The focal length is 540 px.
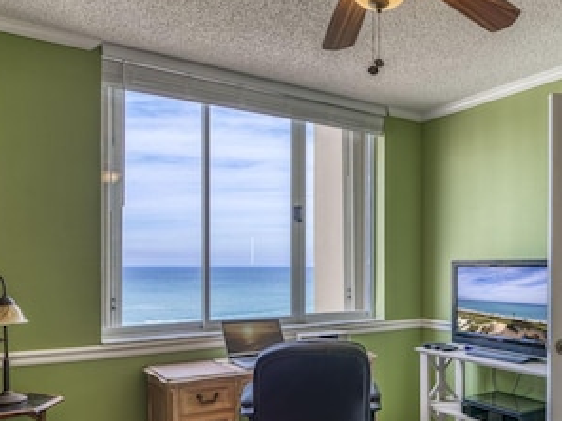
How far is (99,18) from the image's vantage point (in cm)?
284

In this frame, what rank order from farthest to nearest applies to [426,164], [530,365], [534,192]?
[426,164] > [534,192] > [530,365]

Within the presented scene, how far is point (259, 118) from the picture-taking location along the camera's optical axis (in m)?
3.65

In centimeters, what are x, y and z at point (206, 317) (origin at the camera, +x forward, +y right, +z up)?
(336, -44, -67)

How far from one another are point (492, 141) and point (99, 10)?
7.98 feet

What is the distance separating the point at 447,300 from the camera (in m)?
3.83

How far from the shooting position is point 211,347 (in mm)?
3226

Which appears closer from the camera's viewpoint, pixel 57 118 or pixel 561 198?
pixel 561 198

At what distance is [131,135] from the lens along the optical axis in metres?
3.27

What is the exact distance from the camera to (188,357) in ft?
10.4

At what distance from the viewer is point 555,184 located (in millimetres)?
2267

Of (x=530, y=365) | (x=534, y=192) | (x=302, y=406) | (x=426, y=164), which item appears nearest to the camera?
(x=302, y=406)

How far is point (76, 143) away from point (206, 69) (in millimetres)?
836

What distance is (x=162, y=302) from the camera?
3270 mm

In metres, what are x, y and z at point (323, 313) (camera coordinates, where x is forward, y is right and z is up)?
(3.74, 0.32, -0.74)

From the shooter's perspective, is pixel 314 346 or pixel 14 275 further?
pixel 14 275

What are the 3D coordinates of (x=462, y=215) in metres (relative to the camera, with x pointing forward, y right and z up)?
(3.76, 1.33, -0.04)

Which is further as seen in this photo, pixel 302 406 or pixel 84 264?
pixel 84 264

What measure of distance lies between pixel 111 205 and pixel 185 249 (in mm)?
473

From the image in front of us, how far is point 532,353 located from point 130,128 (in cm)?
262

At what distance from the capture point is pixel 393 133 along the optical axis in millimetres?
4067

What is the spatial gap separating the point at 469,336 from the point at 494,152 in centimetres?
126

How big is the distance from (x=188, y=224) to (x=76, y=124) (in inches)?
30.9
